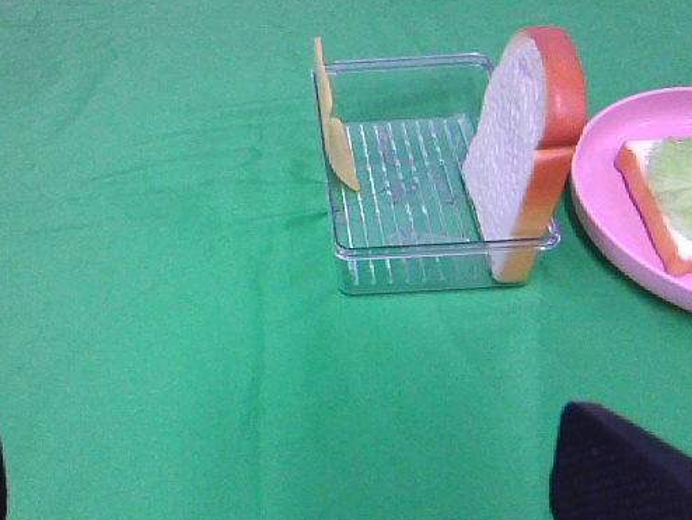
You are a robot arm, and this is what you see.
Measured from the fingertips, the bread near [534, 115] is 11.9 inches away.
